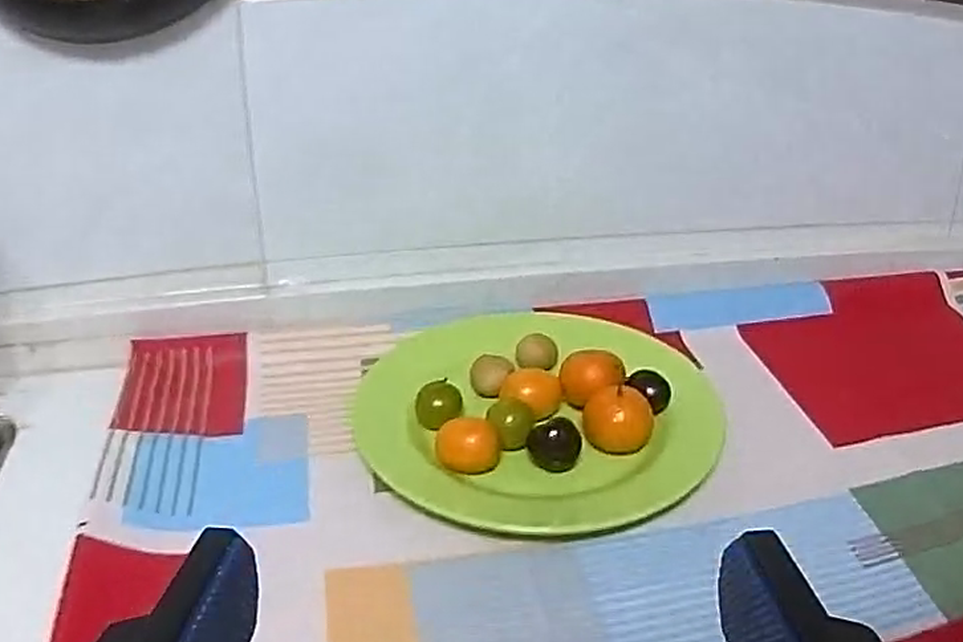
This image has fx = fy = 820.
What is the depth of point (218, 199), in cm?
53.0
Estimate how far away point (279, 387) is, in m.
0.527
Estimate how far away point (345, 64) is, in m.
0.501
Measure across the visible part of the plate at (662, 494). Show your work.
Actual span ≈ 21.9 cm
Edge pixels: (349, 411), (725, 441)
Apparent span = √((725 - 349)² + (441 - 411)²) = 377 px
